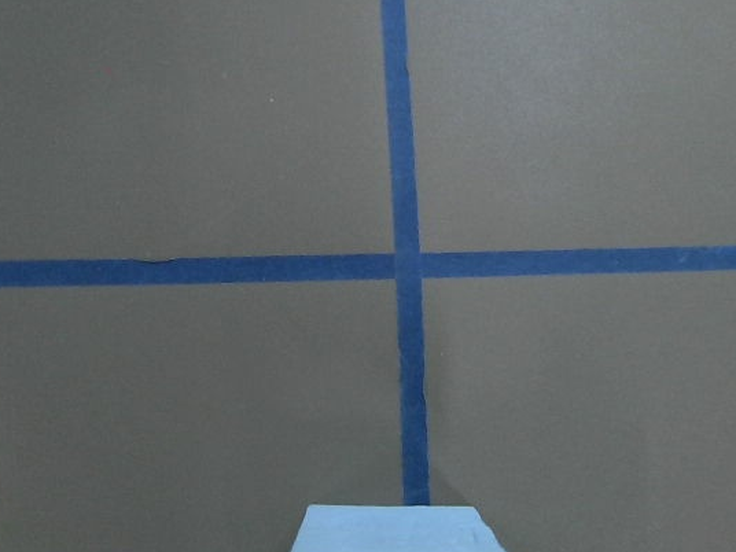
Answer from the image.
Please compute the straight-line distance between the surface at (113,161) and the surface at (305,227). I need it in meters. About 0.077 m, straight-line.
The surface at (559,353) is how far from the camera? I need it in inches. 9.3 in.
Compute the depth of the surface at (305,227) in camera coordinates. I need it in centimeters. 24.1 cm, roughly.
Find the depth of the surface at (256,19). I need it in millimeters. Maybe 250 mm.
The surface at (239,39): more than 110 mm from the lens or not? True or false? true
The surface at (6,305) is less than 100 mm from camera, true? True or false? false
